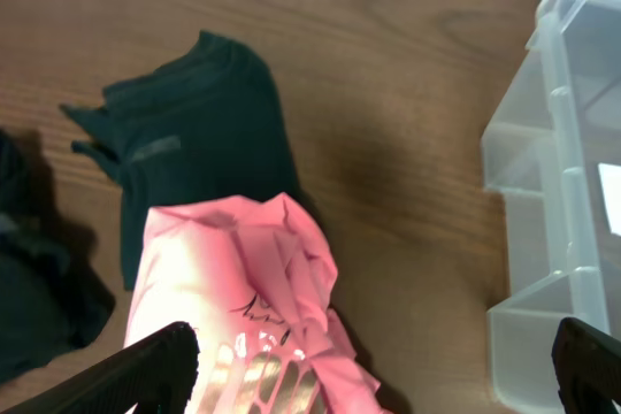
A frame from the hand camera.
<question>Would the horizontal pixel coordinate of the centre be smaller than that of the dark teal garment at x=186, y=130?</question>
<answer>no</answer>
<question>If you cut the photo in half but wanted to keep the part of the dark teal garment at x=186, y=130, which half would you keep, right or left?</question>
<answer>left</answer>
